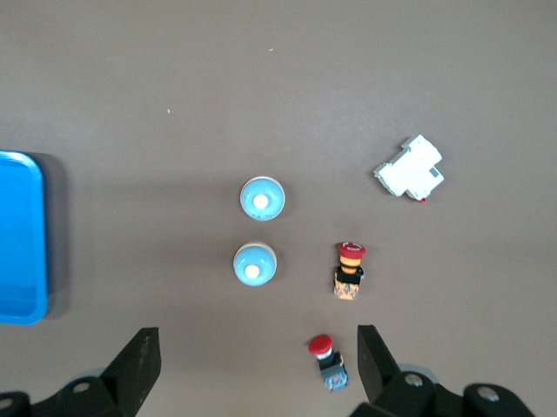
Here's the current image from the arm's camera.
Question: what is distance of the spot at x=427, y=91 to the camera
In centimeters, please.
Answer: roughly 45 cm

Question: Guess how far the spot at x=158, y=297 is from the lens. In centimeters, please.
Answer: roughly 53 cm

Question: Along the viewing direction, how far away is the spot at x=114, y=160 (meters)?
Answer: roughly 0.49 m

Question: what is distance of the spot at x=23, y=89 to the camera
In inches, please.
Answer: roughly 19 in

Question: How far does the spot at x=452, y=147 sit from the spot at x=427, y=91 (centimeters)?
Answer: roughly 8 cm

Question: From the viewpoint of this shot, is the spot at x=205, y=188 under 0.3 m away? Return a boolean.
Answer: false

